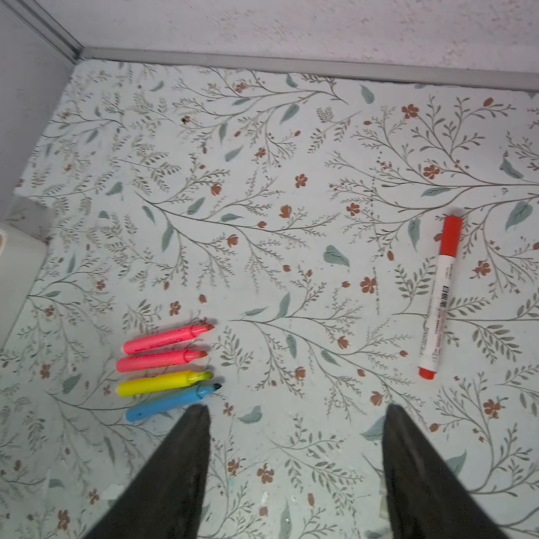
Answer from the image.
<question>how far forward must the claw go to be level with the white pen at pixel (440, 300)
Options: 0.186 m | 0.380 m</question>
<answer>0.186 m</answer>
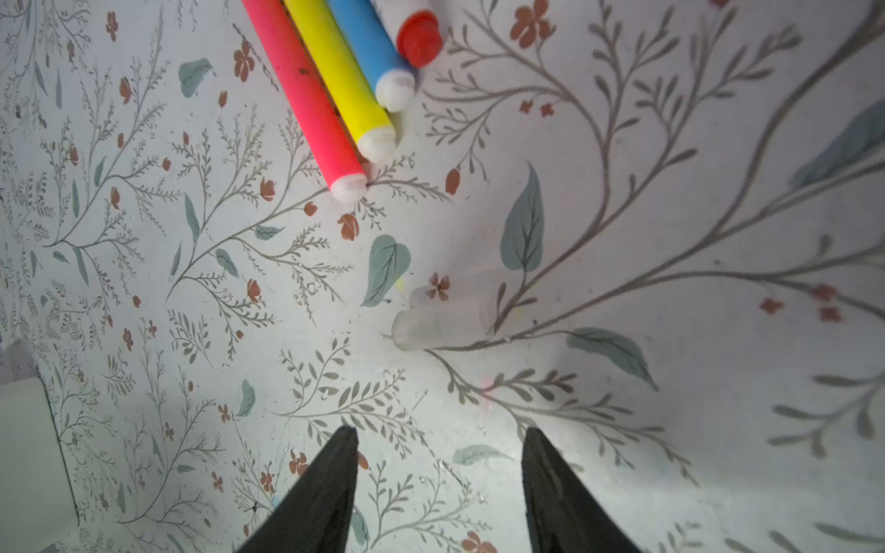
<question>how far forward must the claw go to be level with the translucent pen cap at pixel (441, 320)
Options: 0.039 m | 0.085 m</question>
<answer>0.039 m</answer>
